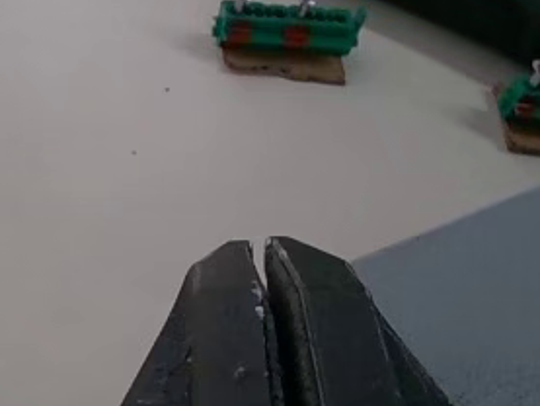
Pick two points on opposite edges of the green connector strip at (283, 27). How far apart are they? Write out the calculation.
Real size: about 4.4 cm
Edge pixels: (215, 24), (357, 32)
Size in pixels = sqrt((357 - 215)^2 + (32 - 24)^2) = 142 px
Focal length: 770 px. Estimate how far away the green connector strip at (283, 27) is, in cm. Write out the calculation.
Depth = focal length * real size / size in pixels = 770 * 4.4 / 142 = 23.9 cm
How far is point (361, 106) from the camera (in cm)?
23.6
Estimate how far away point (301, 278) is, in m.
0.079
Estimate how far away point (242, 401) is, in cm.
6.5
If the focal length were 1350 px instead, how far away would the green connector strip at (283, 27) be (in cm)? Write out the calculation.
Depth = focal length * real size / size in pixels = 1350 * 4.4 / 142 = 41.8 cm
